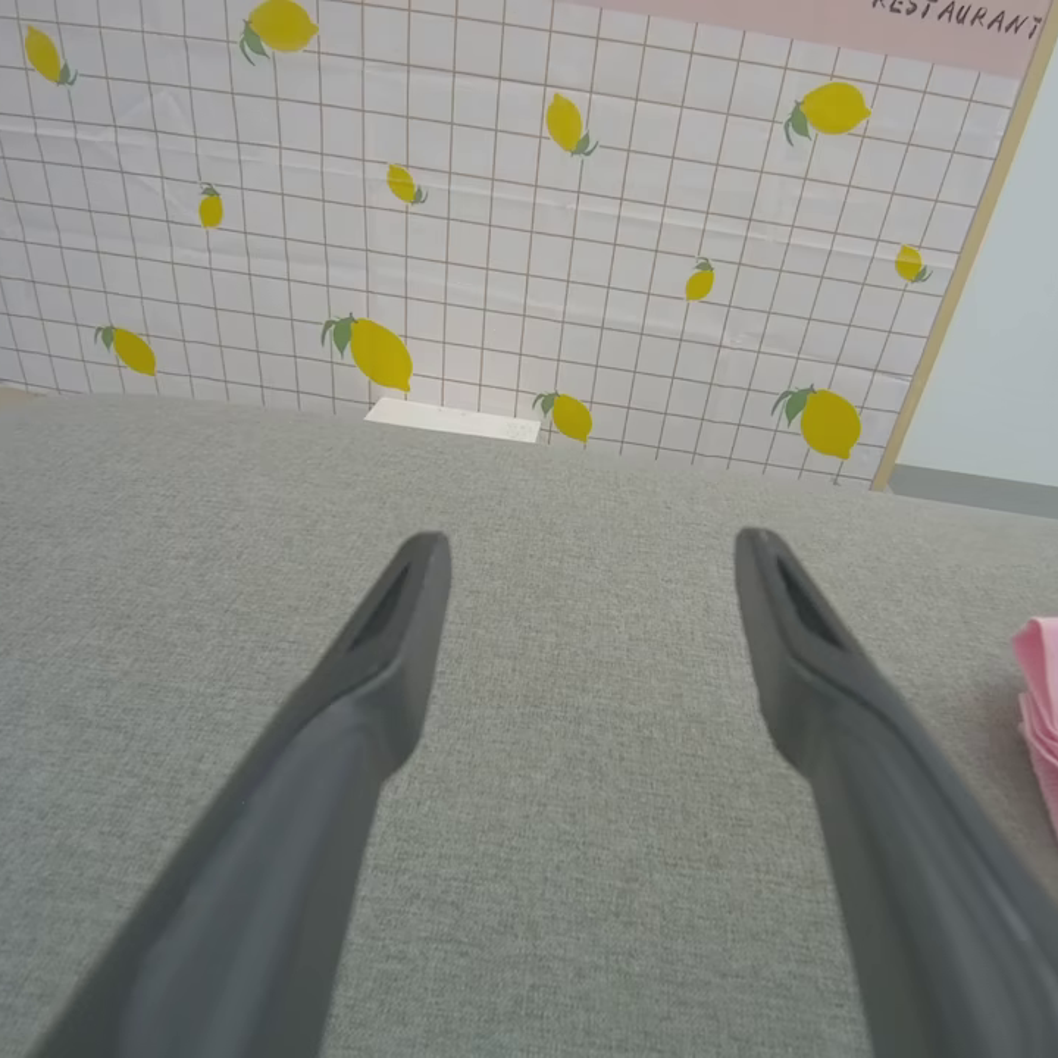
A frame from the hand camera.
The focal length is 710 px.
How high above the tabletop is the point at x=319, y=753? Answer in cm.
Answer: 13.1
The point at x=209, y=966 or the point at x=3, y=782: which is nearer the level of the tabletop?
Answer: point at x=3, y=782
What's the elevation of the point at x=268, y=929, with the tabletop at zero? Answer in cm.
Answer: 12.9
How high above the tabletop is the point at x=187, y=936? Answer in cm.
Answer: 13.2
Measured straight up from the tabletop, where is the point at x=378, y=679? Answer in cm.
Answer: 13.2
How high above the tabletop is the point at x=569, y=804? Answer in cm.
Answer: 0.0
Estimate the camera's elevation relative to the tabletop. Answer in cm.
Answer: 19.2
